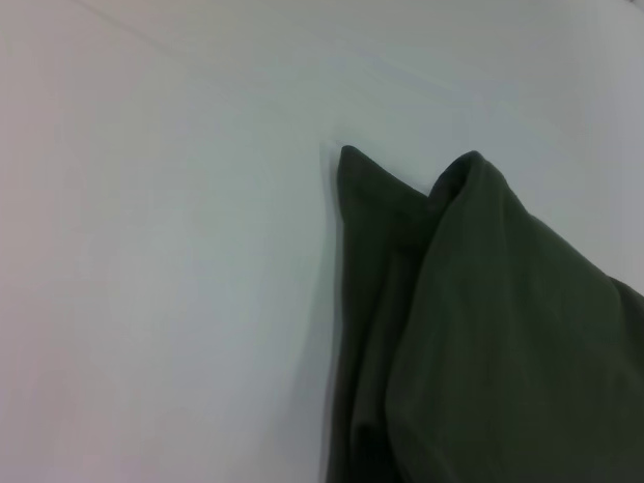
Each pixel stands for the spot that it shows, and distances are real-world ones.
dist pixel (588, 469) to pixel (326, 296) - 5 inches
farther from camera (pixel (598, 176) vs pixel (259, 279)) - Pixel (598, 176)
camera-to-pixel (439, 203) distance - 11 inches
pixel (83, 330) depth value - 8 inches
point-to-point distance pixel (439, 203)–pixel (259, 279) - 4 inches
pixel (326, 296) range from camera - 10 inches
